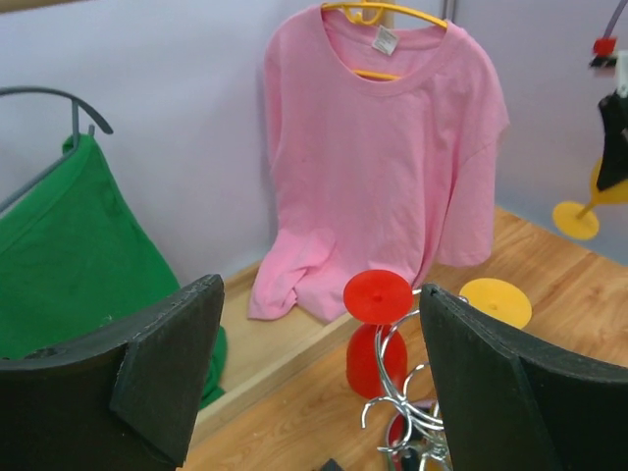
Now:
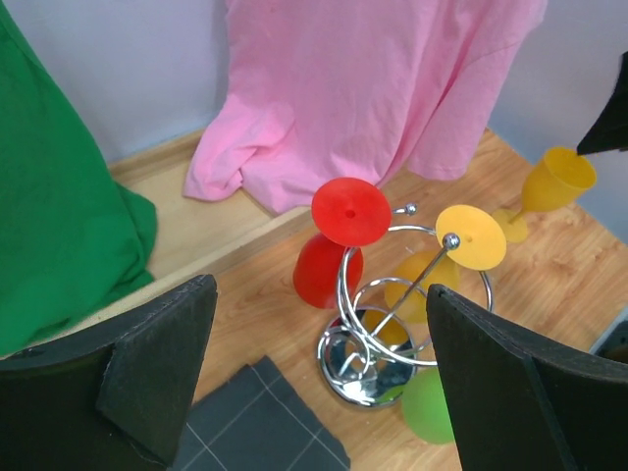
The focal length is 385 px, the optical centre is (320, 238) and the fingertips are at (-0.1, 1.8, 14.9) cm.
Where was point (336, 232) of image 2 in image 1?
[367, 315]
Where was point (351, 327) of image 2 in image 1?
[393, 399]
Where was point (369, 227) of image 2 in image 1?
[395, 306]
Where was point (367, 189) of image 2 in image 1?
[389, 276]
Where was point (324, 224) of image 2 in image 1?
[355, 310]
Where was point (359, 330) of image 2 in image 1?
[398, 399]
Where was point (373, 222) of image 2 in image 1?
[398, 301]
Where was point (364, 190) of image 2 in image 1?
[387, 277]
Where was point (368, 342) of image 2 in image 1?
[411, 413]
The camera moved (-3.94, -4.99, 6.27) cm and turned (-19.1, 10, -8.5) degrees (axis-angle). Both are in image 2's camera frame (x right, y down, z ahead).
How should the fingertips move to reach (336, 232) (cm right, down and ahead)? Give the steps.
Same point in image 1: (367, 315)
Lens distortion: small
Corrected for the turn = (367, 315) rotated by (19.1, -10, 8.5) degrees = (297, 186)
Shift in y = 186 - 232 = -46 px
Pixels from centre = 186 - 238 = -52 px
Depth = (focal length × move down - pixels from centre × move ahead) / shift = (385 × (-4.99) - (-52) × 6.27) / (-46) = (-1921.15 - (-326.04)) / (-46) = -1595.11 / (-46) = 34.7 cm
Right of the camera = (x - centre x) × depth / focal length = (336 - 320) × 34.7 / 385 = 1.4 cm
Down from the camera = (y - centre y) × depth / focal length = (232 - 238) × 34.7 / 385 = -0.5 cm
From the fingertips = (right, down, depth) - fingertips = (1.4, -0.5, 34.7) - (-0.1, 1.8, 14.9) = (1.5, -2.3, 19.8) cm
Between the fingers? no
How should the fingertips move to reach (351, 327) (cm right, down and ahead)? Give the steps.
Same point in image 1: (393, 399)
Lens distortion: small
Corrected for the turn = (393, 399) rotated by (19.1, -10, 8.5) degrees = (308, 265)
Shift in y = 265 - 327 = -62 px
Pixels from centre = 265 - 238 = 27 px
Depth = (focal length × move down - pixels from centre × move ahead) / shift = (385 × (-4.99) - 27 × 6.27) / (-62) = (-1921.15 - 169.29) / (-62) = -2090.44 / (-62) = 33.7 cm
Right of the camera = (x - centre x) × depth / focal length = (351 - 320) × 33.7 / 385 = 2.7 cm
Down from the camera = (y - centre y) × depth / focal length = (327 - 238) × 33.7 / 385 = 7.8 cm
From the fingertips = (right, down, depth) - fingertips = (2.7, 7.8, 33.7) - (-0.1, 1.8, 14.9) = (2.8, 6.0, 18.8) cm
Between the fingers? no
